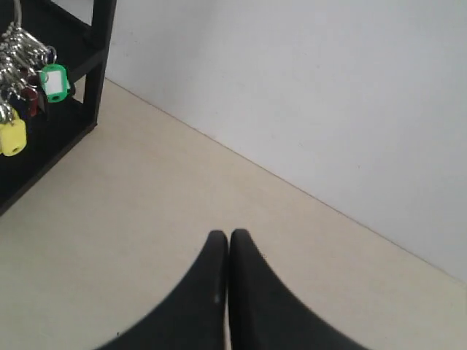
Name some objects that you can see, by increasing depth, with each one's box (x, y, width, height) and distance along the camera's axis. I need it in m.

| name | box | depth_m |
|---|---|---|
| red key tag | [23, 88, 16, 29] | 0.351 |
| green key tag | [40, 63, 29, 40] | 0.355 |
| black shelf | [0, 0, 116, 216] | 0.427 |

